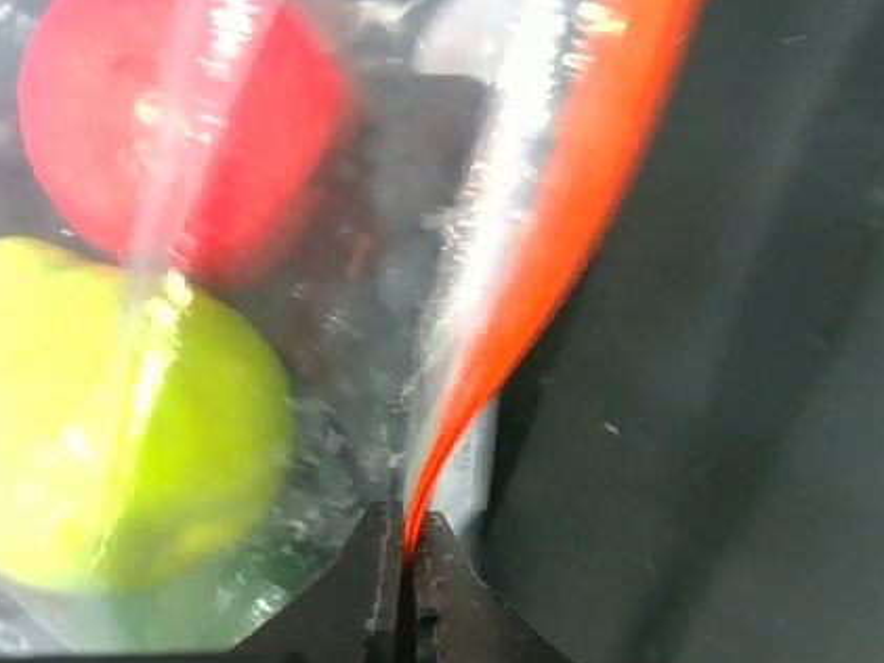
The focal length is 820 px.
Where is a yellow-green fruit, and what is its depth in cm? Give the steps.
Pixel: (114, 422)
Edges: (106, 588), (118, 269)
Apparent size = √((118 - 106)² + (588 - 269)²) = 319 px
Real size ≈ 6.5 cm
Depth = focal length × real size / apparent size = 820 × 6.5 / 319 = 16.7 cm
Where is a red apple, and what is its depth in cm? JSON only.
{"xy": [99, 114], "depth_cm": 17.3}
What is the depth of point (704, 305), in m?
0.191
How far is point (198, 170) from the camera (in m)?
0.172
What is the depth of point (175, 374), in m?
0.159
